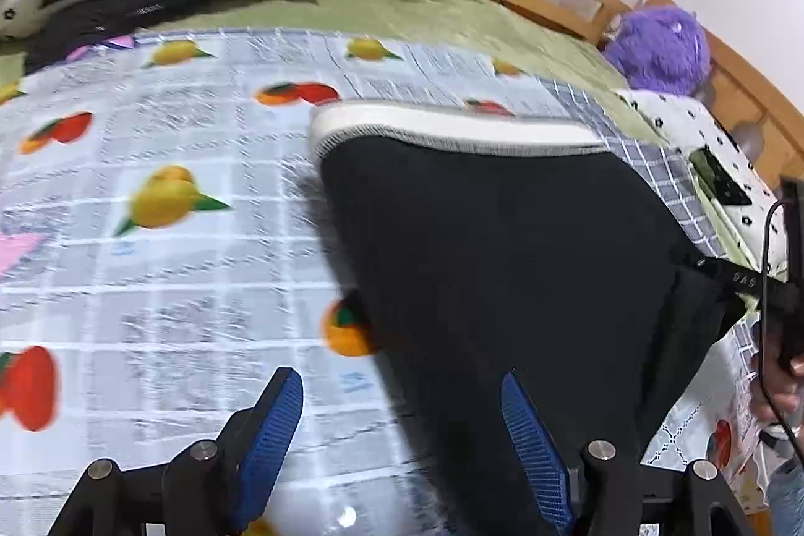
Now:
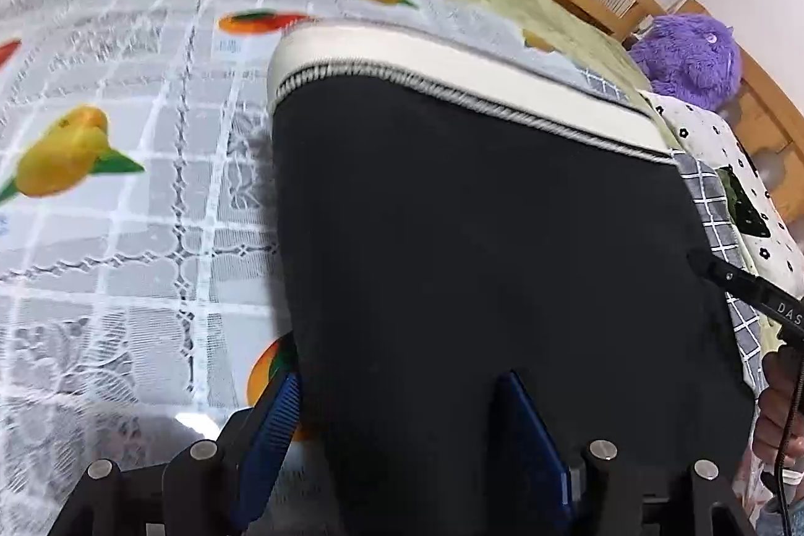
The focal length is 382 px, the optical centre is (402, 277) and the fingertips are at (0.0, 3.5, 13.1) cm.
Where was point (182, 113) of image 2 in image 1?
[248, 167]
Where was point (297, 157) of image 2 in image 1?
[342, 201]
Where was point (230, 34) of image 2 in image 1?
[267, 105]
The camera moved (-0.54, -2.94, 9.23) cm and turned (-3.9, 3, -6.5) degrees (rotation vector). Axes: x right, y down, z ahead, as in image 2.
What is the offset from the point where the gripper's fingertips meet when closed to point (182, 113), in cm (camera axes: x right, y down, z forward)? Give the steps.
Match in image 1: (248, 167)
Lens distortion: too large to triangulate
Estimated depth ≈ 15.8 cm
Right of the camera ≈ -11.2 cm
Down from the camera ≈ -8.4 cm
Offset = (right, down, depth) − fingertips = (-11.2, -8.4, 15.8) − (0.0, 3.5, 13.1) = (-11.2, -11.9, 2.7) cm
Is that point where the fingertips would close? no
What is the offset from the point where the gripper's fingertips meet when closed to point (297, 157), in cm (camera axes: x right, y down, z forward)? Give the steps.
Match in image 1: (342, 201)
Lens distortion: too large to triangulate
Estimated depth ≈ 11.9 cm
Right of the camera ≈ -3.5 cm
Down from the camera ≈ -4.0 cm
Offset = (right, down, depth) − fingertips = (-3.5, -4.0, 11.9) − (0.0, 3.5, 13.1) = (-3.5, -7.5, -1.2) cm
Is that point where the fingertips would close? no
